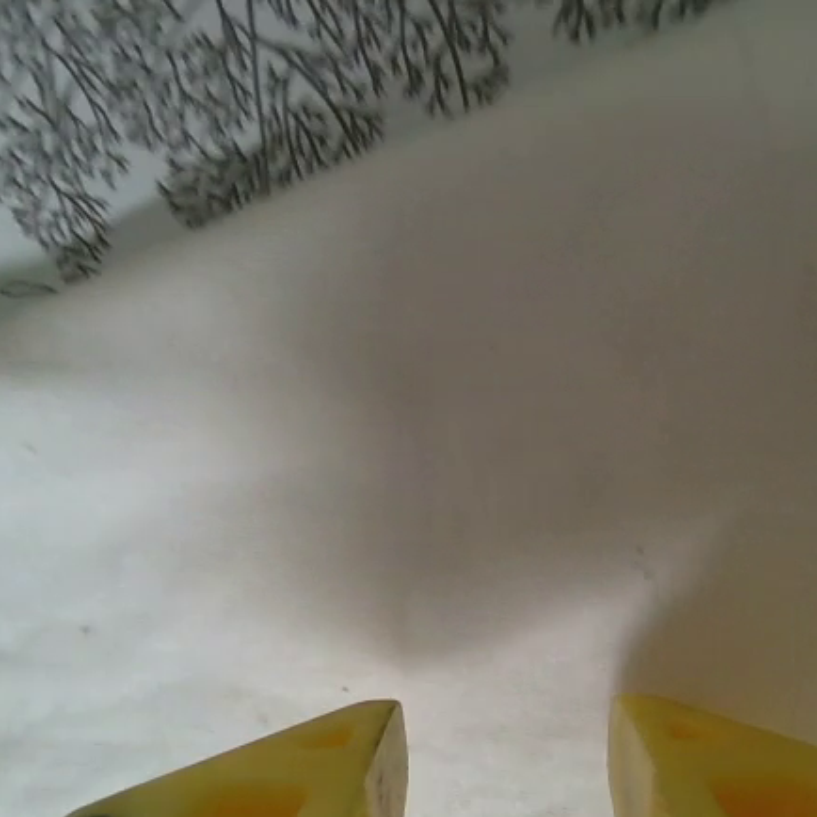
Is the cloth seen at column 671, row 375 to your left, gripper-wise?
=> No.
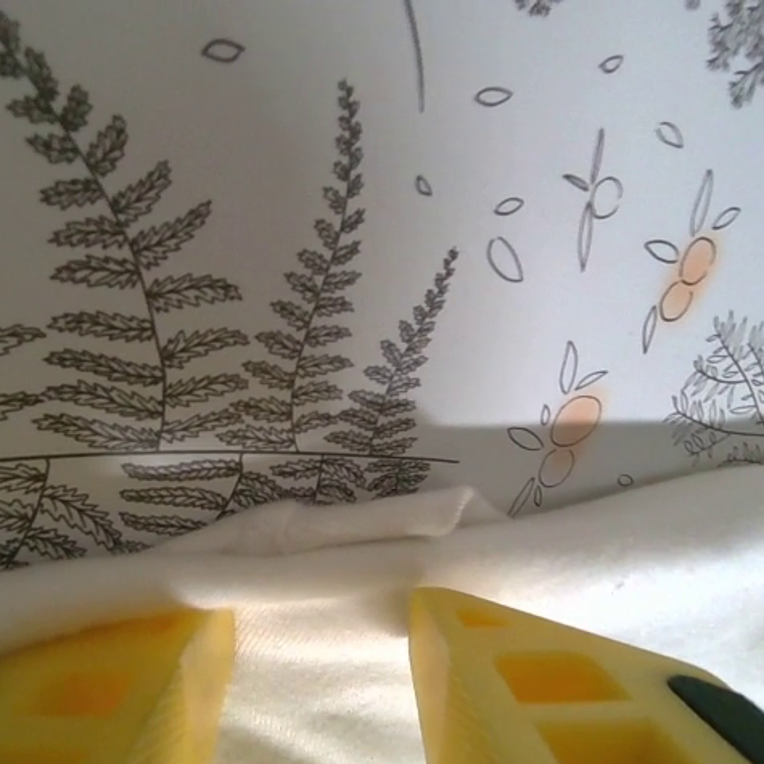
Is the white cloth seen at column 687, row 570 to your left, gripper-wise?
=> No.
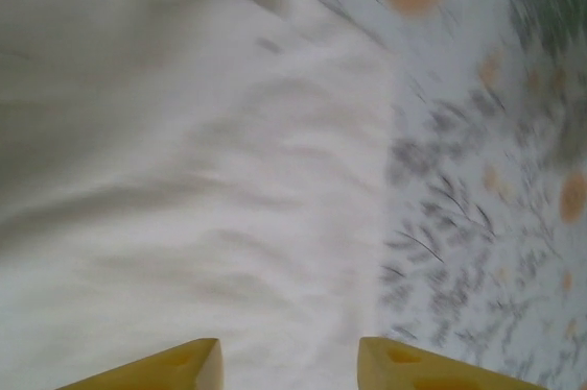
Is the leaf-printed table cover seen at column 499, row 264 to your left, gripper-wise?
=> No.
